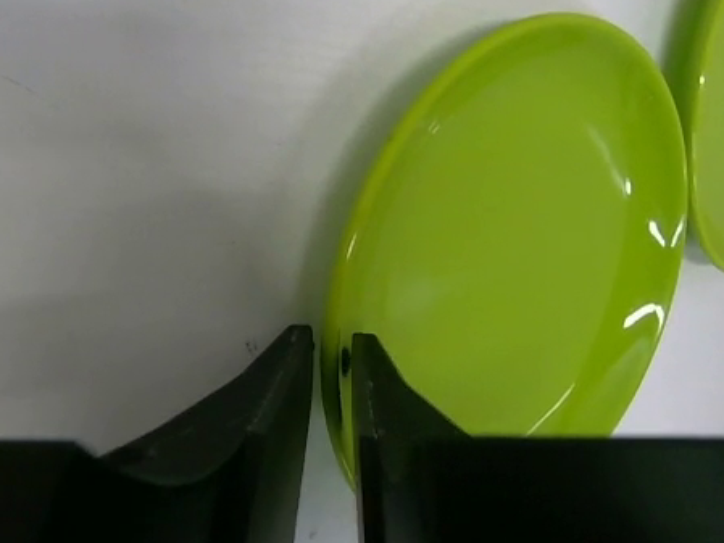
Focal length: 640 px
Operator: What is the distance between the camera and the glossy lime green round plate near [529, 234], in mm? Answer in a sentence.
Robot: The camera sees the glossy lime green round plate near [529, 234] at a depth of 185 millimeters.
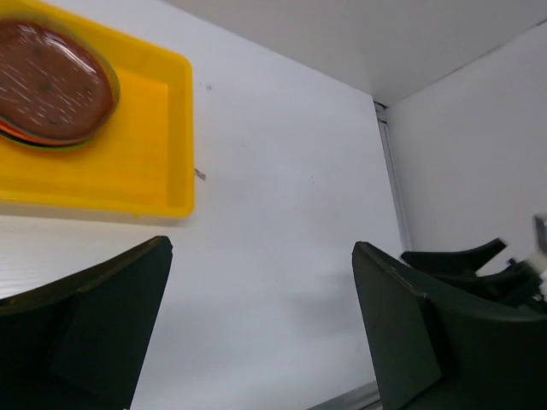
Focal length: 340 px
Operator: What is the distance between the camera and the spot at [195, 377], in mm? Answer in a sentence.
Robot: The camera sees the spot at [195, 377] at a depth of 444 millimeters.
